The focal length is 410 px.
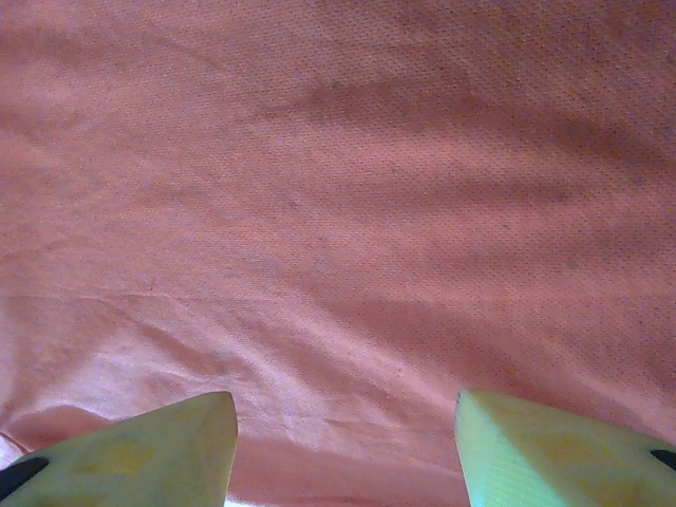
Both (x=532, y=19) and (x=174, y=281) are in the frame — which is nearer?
(x=532, y=19)

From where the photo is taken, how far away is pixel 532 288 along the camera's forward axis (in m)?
0.14

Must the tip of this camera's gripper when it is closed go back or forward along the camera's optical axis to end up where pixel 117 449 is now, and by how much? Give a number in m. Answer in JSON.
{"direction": "back", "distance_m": 0.023}

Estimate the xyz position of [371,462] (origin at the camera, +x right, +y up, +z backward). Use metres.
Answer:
(0.015, -0.101, -0.199)

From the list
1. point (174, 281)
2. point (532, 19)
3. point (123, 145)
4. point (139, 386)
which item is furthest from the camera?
point (139, 386)

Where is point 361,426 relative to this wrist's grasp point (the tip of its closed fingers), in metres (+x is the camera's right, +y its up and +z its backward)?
(0.008, -0.045, -0.097)

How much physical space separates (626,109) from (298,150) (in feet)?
0.33

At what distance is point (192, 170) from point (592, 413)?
0.18 meters

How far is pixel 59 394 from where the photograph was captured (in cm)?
25.1

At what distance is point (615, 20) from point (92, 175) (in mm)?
197

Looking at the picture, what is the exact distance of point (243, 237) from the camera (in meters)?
0.17

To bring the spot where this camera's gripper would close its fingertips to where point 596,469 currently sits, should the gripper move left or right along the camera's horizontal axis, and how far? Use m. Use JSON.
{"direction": "right", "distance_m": 0.036}

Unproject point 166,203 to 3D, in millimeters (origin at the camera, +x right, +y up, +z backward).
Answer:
(-74, 21, -173)

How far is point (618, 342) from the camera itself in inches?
5.64

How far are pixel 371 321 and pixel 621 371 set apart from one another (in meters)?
0.09

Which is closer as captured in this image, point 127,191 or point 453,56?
point 453,56

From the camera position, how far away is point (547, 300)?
0.14 m

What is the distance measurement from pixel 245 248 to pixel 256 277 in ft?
0.04

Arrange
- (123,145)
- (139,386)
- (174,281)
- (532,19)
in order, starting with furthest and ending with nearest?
1. (139,386)
2. (174,281)
3. (123,145)
4. (532,19)

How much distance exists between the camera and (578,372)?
151 millimetres

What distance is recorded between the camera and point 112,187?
17.9 centimetres

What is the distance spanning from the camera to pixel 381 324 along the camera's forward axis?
0.17 meters

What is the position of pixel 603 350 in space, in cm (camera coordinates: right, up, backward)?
(9.3, -3.5, -14.5)

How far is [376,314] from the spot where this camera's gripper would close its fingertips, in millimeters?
74

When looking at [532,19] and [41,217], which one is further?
[41,217]

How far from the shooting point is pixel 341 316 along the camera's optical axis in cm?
17.0

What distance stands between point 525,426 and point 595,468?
12 mm
